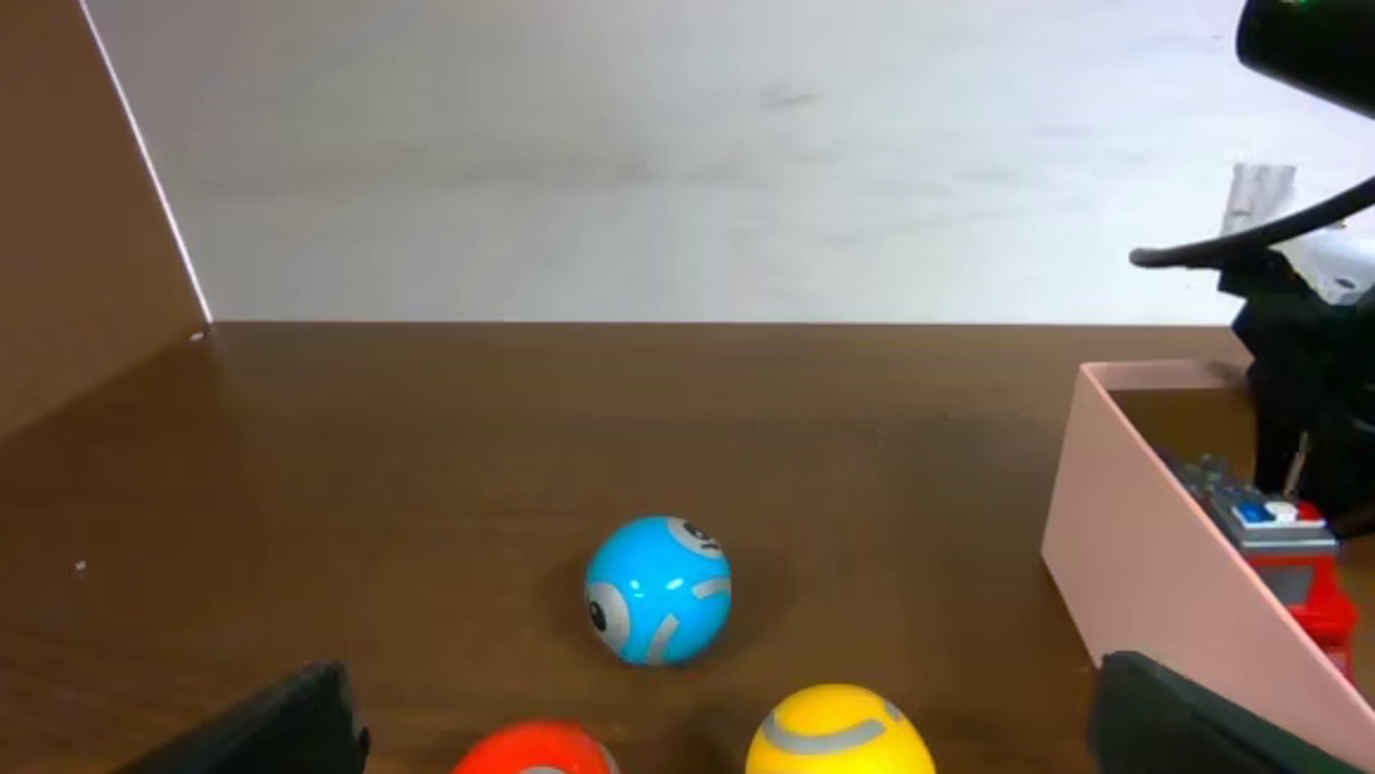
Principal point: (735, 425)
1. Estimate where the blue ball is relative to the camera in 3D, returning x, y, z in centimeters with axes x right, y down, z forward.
(-2.7, 5.7, 29.4)
